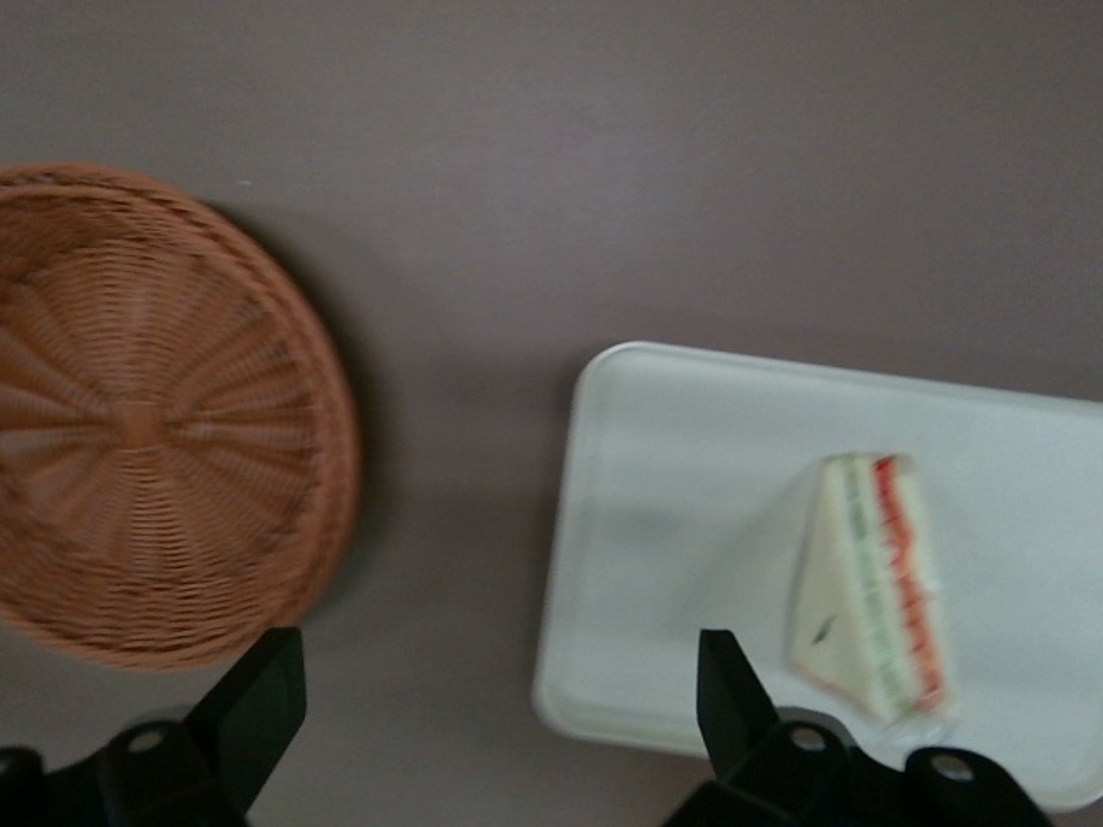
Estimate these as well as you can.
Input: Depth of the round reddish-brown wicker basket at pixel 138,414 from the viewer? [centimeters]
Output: 40.8
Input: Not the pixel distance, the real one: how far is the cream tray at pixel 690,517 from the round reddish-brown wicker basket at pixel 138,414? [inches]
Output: 13.6
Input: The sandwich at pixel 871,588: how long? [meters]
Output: 0.145
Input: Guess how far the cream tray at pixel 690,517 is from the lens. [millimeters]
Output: 414
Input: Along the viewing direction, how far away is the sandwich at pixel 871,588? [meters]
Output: 0.353
